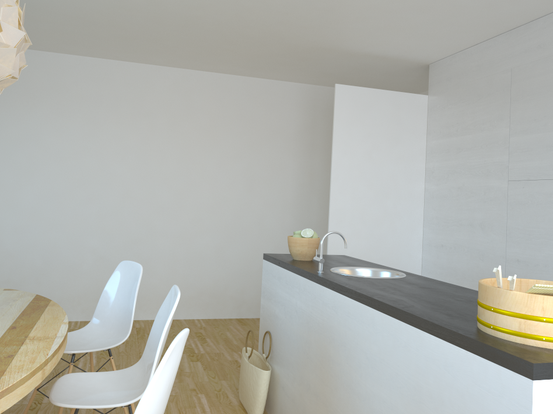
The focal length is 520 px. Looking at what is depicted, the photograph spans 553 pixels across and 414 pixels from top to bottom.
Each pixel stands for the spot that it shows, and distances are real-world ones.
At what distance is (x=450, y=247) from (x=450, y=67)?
5.26 ft

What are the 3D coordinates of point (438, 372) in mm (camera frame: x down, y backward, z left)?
(502, -1592, -491)

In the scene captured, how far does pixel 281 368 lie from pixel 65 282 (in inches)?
122

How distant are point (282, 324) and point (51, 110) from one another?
3.54m

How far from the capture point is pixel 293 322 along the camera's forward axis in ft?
9.46

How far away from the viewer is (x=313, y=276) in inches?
103

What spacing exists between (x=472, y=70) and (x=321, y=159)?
7.11 ft

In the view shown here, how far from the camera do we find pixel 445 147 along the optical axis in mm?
4586

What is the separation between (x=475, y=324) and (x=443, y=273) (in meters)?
3.06

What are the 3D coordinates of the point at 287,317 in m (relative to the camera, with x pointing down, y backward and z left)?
(0.63, -2.98, -0.06)

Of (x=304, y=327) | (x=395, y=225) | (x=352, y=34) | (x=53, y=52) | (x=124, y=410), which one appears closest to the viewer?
(x=304, y=327)

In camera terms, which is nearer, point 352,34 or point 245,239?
point 352,34

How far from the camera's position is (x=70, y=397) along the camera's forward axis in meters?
2.15

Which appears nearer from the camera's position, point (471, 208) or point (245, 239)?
point (471, 208)

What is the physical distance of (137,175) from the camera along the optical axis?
214 inches

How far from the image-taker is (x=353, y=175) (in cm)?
467

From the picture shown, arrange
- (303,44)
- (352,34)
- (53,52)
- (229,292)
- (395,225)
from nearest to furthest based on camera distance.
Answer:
(352,34) → (303,44) → (395,225) → (53,52) → (229,292)

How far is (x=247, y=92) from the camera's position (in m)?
5.75

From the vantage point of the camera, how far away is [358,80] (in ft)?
18.6

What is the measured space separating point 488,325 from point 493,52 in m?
3.16

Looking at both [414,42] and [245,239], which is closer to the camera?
[414,42]

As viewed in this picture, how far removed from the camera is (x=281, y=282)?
3.12 m

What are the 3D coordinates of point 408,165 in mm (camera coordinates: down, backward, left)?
(-396, -4831, -1242)
